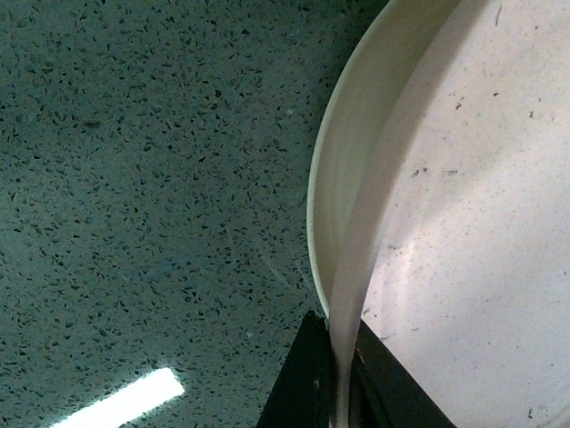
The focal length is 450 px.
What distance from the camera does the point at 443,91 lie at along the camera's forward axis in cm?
8.7

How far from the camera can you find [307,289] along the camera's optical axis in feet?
0.678

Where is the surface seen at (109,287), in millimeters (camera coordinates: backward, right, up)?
(-188, -75, -31)

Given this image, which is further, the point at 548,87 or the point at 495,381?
the point at 495,381

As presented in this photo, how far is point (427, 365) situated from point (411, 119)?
7.8 centimetres

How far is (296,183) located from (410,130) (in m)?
0.121

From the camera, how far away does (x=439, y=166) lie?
0.345 feet

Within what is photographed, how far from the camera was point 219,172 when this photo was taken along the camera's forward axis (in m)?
0.187

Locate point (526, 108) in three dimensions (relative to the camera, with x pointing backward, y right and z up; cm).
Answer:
(-11.0, 6.0, 2.6)

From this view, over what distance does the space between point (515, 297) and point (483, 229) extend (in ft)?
0.092

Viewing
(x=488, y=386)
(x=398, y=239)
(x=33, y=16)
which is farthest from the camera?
(x=33, y=16)

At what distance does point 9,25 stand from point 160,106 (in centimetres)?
5.9

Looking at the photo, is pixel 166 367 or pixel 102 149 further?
pixel 166 367

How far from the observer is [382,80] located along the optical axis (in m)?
0.159

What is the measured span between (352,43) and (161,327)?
5.80 inches

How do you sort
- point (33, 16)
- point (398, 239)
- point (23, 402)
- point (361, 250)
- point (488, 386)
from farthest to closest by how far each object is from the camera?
point (23, 402) → point (33, 16) → point (488, 386) → point (398, 239) → point (361, 250)

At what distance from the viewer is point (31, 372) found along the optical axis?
0.189 metres

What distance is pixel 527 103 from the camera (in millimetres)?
110

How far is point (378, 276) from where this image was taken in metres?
0.108

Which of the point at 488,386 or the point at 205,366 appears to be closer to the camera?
the point at 488,386

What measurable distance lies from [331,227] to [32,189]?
0.119m

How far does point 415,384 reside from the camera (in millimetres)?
75

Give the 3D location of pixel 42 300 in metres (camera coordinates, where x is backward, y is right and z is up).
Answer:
(-0.184, -0.102, -0.036)
